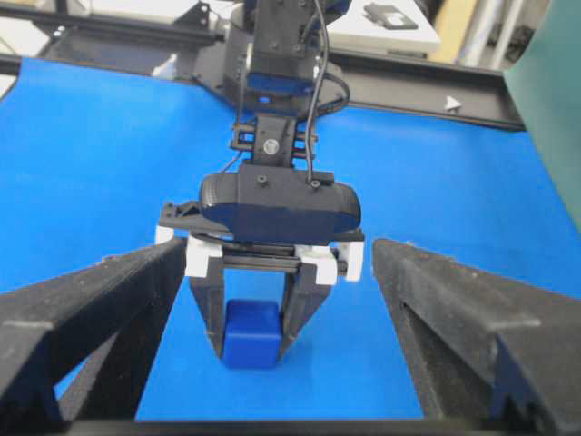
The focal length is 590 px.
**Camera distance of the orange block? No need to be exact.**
There isn't an orange block in this view.

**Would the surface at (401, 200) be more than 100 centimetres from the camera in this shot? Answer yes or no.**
no

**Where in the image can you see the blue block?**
(251, 334)

